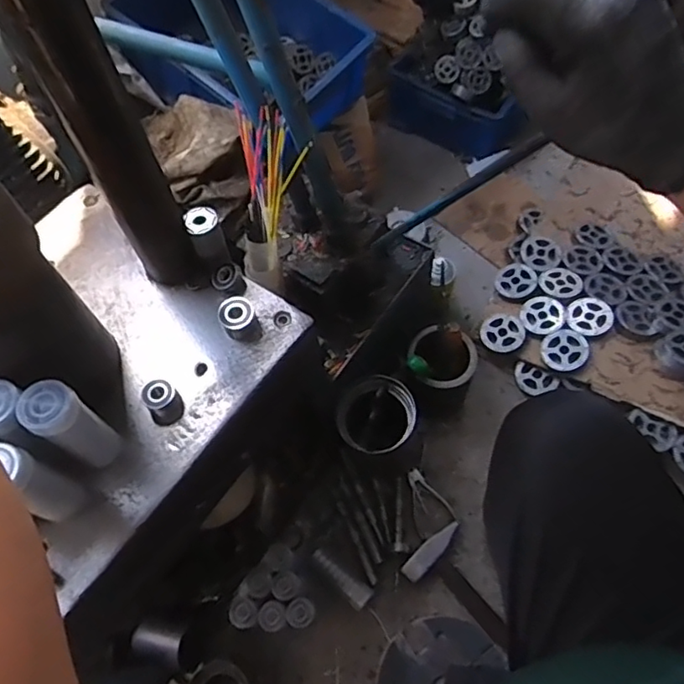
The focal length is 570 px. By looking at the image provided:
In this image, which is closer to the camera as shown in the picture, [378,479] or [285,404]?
[285,404]

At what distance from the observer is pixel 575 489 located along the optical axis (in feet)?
1.763

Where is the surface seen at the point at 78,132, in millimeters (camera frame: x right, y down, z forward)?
(-222, -176, 483)

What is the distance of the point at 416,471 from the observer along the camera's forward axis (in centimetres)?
98.3

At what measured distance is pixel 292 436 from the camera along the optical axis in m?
0.809

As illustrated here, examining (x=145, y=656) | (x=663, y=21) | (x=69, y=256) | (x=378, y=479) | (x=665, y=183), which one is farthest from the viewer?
(x=378, y=479)

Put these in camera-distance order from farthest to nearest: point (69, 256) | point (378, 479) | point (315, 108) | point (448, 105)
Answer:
point (448, 105)
point (315, 108)
point (378, 479)
point (69, 256)

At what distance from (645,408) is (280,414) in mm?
607

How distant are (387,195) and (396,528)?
0.749 metres

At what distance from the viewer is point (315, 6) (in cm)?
104.9

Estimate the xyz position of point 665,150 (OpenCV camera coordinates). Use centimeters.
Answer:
(18.6, -11.0, 32.9)

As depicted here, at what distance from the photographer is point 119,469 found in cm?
57.7

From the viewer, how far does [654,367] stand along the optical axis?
0.965 metres

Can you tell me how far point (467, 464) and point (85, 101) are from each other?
2.628 ft

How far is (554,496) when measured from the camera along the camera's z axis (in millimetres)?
534

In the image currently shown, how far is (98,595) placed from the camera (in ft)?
2.686

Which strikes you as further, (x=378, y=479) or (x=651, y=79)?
(x=378, y=479)

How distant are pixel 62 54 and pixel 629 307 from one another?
95.5 cm

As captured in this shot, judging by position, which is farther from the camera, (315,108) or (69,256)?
(315,108)

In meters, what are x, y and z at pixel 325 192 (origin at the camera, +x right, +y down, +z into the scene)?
(-0.020, -0.182, 0.700)

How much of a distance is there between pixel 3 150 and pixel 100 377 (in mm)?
453

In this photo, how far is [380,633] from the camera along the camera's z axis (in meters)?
0.878

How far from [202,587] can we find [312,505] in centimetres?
20.9
